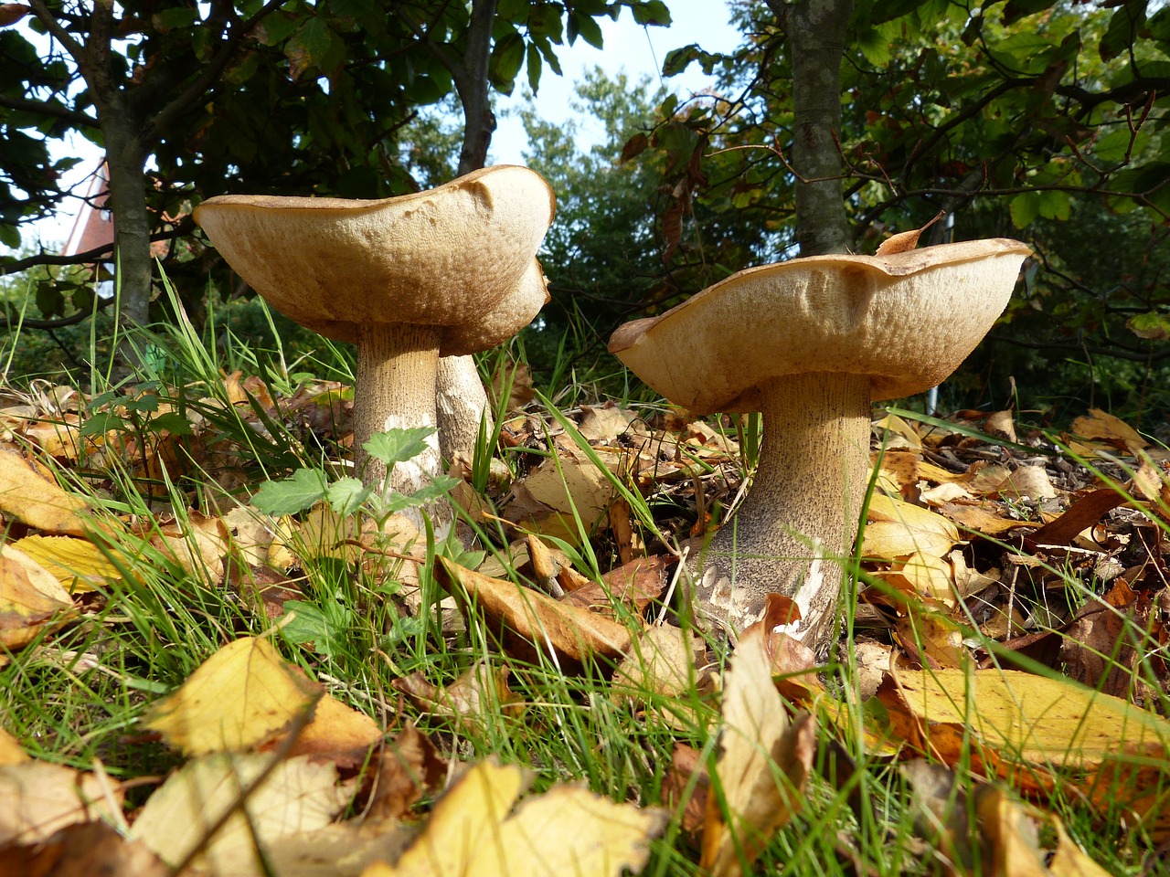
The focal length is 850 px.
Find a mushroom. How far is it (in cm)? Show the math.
Position in the image: (813, 396)
Edge pixels: (697, 607), (901, 253)
Size in pixels = √((901 - 697)² + (607 - 253)²) = 409 px
Actual size ≈ 13.3 cm
Depth = focal length · actual size / size in pixels = 850 · 13.3 / 409 = 27.6 cm
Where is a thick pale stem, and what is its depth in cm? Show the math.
Position in the image: (794, 505)
Edge pixels: (740, 629), (839, 375)
Size in pixels = √((839 - 740)² + (629 - 375)²) = 273 px
Actual size ≈ 9.4 cm
Depth = focal length · actual size / size in pixels = 850 · 9.4 / 273 = 29.3 cm
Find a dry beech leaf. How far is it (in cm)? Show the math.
Position in the image: (536, 615)
Edge pixels: (435, 573), (625, 652)
Size in pixels = √((625 - 435)² + (652 - 573)²) = 206 px
Actual size ≈ 5.6 cm
Depth = focal length · actual size / size in pixels = 850 · 5.6 / 206 = 23.1 cm
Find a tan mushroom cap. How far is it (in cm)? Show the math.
Position in the image: (824, 322)
Edge pixels: (623, 362), (1014, 284)
Size in pixels = √((1014 - 623)² + (362 - 284)²) = 399 px
Actual size ≈ 11.9 cm
Depth = focal length · actual size / size in pixels = 850 · 11.9 / 399 = 25.4 cm
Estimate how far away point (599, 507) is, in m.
0.337
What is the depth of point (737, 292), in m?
0.244
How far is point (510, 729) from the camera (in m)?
0.197
